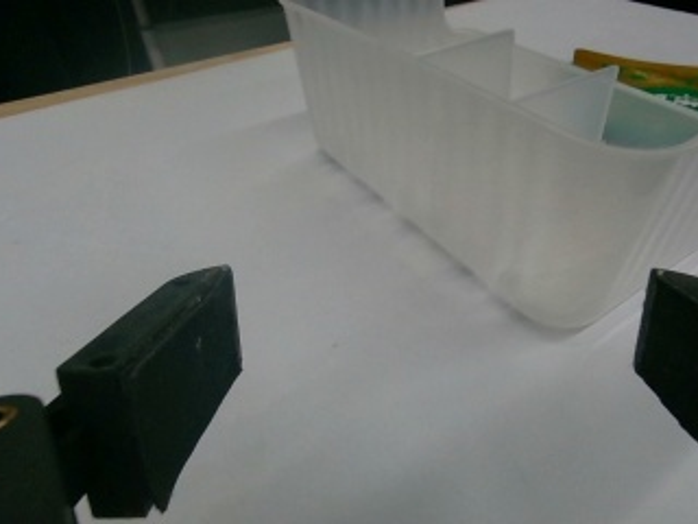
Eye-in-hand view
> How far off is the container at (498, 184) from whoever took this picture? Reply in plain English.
The depth of the container at (498, 184) is 17.7 cm.
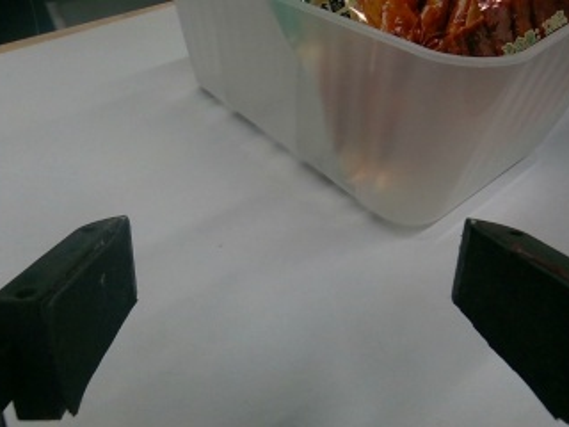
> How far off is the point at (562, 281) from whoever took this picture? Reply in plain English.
The depth of the point at (562, 281) is 6.9 cm.
